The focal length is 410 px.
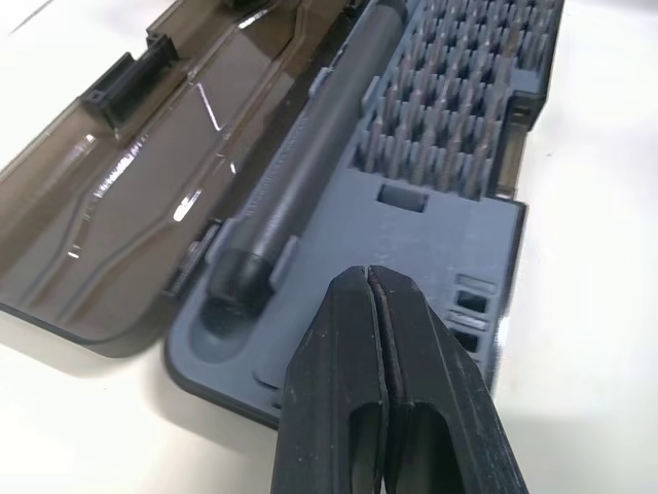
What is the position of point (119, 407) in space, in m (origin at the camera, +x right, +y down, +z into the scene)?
(-0.056, 0.042, 0.107)

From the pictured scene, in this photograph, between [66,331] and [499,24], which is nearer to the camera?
[66,331]

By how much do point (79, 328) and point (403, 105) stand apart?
0.12 metres

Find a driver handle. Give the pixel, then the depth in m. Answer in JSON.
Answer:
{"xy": [308, 164], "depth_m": 0.114}

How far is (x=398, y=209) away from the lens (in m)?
0.11

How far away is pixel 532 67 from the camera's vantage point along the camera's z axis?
0.456 ft

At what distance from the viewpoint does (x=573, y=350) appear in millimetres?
107

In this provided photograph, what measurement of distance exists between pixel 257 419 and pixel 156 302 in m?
0.05

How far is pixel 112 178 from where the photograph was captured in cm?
14.9

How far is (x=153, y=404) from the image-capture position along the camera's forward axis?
10.7cm

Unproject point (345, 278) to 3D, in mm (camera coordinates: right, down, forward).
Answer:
(4, 7, 90)

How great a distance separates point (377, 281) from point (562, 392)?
0.06m

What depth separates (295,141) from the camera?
4.63 inches

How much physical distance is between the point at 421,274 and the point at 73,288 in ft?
0.34

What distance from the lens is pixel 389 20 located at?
147 mm

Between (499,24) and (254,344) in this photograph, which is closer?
(254,344)

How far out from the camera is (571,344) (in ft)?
0.35
